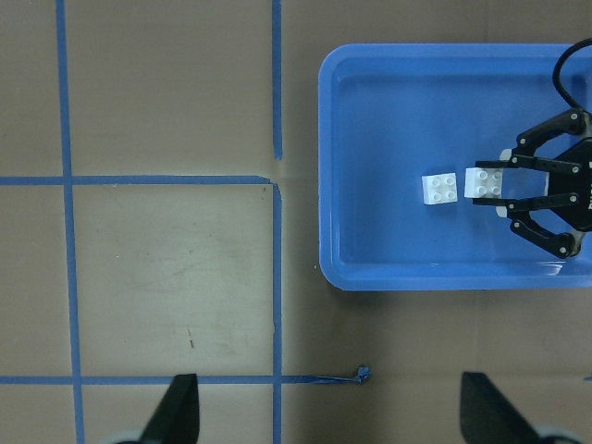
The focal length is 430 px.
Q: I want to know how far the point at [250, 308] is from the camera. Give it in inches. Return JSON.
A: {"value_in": 20.1}
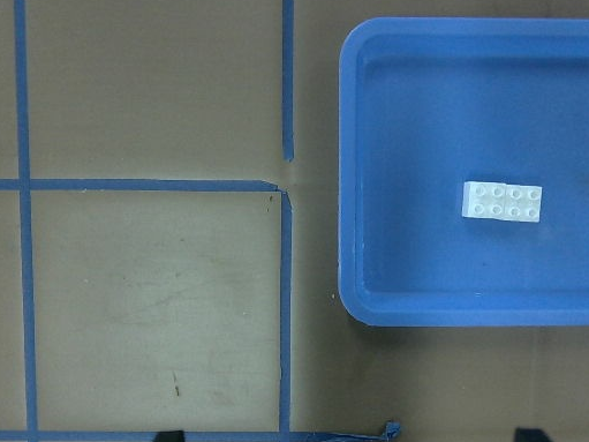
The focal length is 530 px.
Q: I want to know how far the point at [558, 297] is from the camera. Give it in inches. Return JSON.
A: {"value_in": 19.4}
